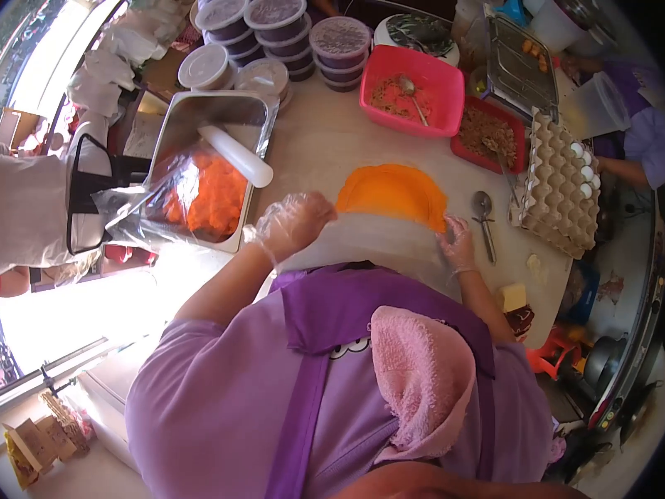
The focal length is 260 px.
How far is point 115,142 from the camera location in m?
0.823

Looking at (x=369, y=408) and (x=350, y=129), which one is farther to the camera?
(x=350, y=129)

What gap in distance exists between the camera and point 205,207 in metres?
0.434

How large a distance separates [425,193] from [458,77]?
293 millimetres

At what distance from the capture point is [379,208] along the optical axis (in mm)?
565

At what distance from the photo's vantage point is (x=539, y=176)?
0.420 m

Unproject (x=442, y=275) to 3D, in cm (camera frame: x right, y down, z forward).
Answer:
(25.2, 5.8, 54.3)

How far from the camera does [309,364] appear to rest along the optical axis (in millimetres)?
177

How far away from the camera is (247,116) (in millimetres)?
467

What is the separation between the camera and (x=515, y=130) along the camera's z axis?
0.490 meters

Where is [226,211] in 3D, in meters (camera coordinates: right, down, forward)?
(-0.198, -0.073, 0.445)

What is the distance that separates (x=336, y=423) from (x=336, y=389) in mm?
25

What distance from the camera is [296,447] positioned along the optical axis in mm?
121

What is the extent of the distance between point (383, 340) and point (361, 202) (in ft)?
1.421

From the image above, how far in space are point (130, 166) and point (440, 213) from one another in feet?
3.120

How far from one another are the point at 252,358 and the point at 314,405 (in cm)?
6.2

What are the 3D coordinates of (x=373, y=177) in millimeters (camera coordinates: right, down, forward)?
(96, -164, 565)

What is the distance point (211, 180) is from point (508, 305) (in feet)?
2.381

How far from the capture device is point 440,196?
1.820 feet
